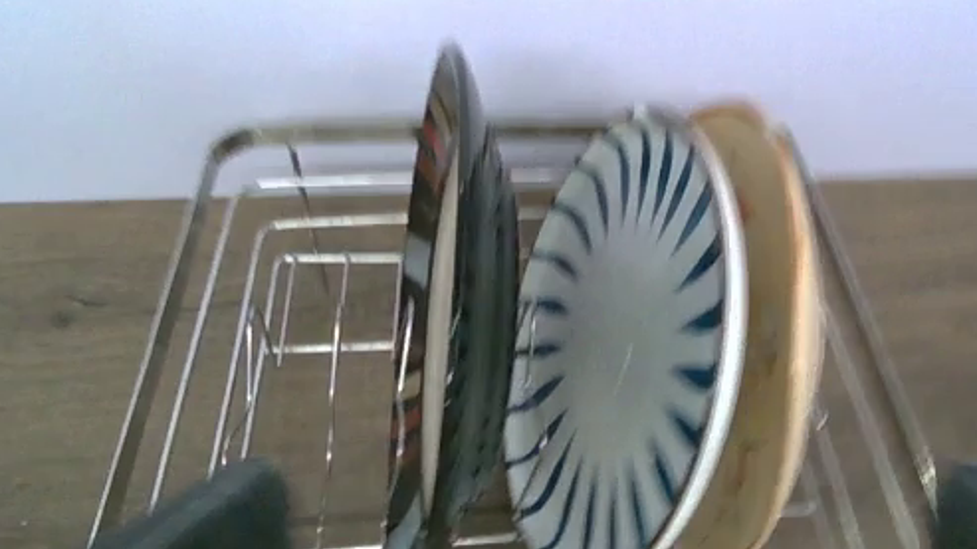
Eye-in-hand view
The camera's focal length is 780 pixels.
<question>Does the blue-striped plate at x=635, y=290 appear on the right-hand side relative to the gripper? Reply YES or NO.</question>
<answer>YES</answer>
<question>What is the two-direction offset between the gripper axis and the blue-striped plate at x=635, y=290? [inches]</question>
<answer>0.4 to the right and 3.7 down</answer>
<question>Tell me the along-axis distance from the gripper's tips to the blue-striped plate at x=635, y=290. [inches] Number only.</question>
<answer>8.8</answer>
